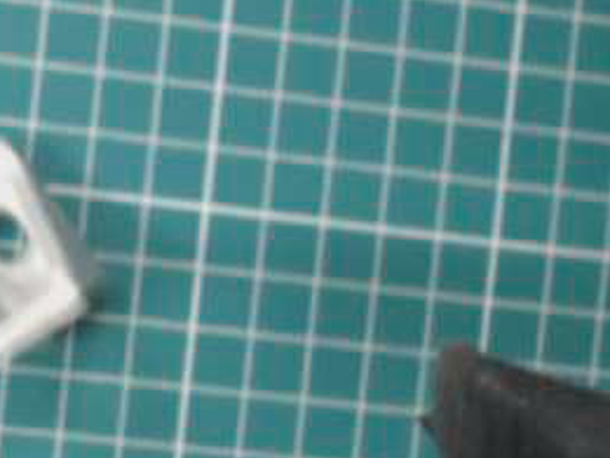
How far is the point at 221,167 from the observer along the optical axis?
23.9 cm

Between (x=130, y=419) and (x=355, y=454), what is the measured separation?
36mm

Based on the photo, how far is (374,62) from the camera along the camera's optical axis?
245 mm

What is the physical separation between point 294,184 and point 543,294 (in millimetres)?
44

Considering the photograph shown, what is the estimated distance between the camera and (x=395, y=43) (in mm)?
245

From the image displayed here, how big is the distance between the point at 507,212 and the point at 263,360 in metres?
0.046

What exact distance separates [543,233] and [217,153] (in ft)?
0.177

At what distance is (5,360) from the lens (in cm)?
23.1

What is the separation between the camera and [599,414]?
12.6 cm

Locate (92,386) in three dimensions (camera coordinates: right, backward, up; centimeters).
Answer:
(-3.3, -23.5, -2.4)

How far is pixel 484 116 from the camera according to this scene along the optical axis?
248 millimetres

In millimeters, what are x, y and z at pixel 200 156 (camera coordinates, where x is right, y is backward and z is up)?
(-16, -239, 11)

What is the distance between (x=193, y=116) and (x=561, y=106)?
59 millimetres

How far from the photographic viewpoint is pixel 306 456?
0.790 ft

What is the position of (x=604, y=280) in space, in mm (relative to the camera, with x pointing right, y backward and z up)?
(48, -250, -8)

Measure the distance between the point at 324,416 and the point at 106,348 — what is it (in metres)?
0.036

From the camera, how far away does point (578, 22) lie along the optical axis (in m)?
0.251

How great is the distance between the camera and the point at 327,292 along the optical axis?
0.242 m
